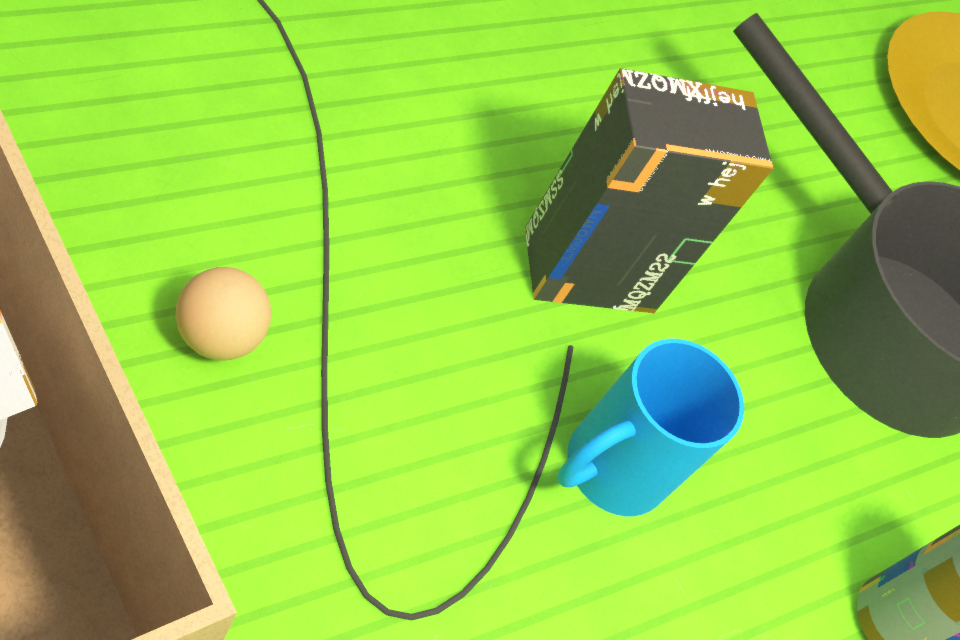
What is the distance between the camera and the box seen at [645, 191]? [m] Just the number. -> 0.75
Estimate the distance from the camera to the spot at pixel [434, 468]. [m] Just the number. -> 0.76
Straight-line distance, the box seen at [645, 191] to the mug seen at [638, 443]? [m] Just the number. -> 0.16
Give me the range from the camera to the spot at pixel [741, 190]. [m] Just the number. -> 0.76
